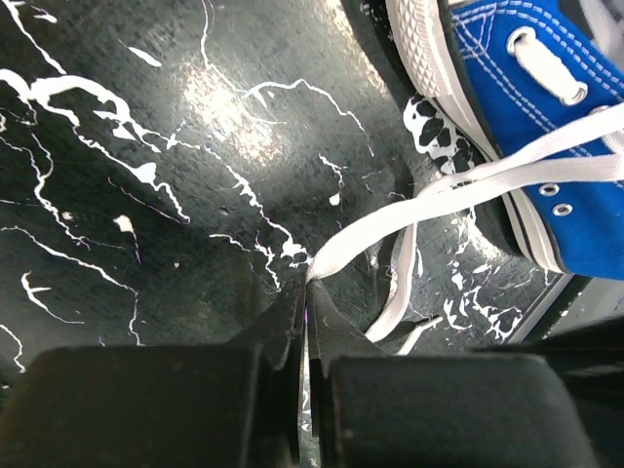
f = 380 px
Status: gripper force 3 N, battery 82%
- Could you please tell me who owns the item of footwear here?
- I'm sorry, but I can't tell who owns it from the photo.
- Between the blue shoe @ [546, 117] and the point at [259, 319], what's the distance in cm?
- ~14.4 cm
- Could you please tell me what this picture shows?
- A dark gripper is holding a white shoelace that leads to a blue shoe on a black surface with white marbled veins.
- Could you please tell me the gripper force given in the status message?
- The gripper force is 3 N.
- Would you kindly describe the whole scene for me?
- The view looks down on a glossy black surface with white, lightning-like veins and some bright reflections. A blue shoe with white stitching and a pale sole is at the upper right, with its white laces stretching out across the surface. At the bottom, the dark jaws of a gripper meet at the end of one stretch of lace.
